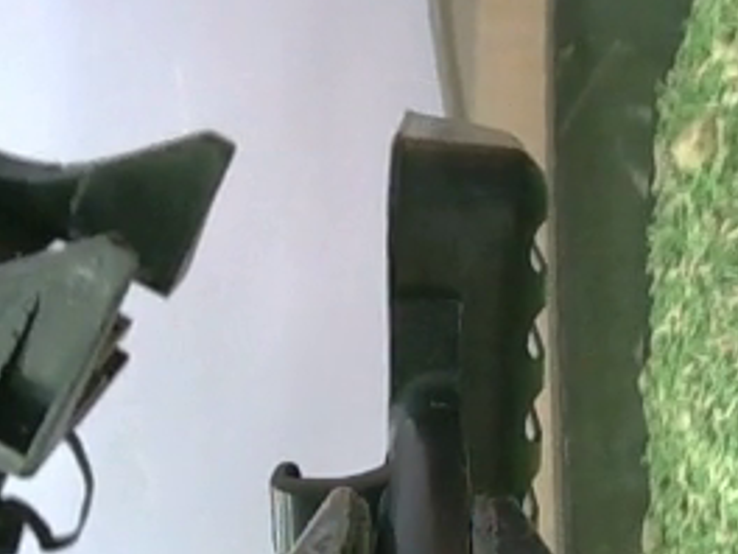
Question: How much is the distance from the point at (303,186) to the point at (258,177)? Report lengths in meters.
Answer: Approximately 0.033 meters

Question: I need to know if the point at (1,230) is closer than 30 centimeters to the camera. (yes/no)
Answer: No

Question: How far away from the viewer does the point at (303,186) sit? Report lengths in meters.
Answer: Approximately 0.831 meters

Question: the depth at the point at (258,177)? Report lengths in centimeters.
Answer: Approximately 82.6 centimeters

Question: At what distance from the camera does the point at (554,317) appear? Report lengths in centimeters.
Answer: Approximately 37.8 centimeters

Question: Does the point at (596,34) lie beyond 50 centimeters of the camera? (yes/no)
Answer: No

